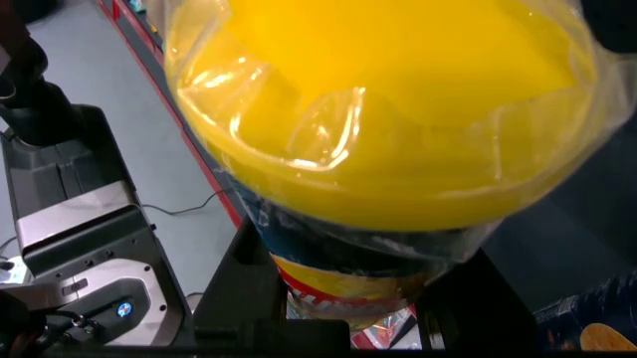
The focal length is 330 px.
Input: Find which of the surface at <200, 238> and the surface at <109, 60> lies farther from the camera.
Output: The surface at <109, 60> is more distant.
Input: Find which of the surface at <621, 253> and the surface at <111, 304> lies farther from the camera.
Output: The surface at <111, 304> is more distant.
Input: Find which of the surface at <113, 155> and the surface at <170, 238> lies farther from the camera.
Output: The surface at <170, 238> is more distant.
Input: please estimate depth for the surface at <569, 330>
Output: 19.2cm.
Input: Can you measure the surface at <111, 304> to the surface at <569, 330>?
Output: Straight line: 46.3cm.
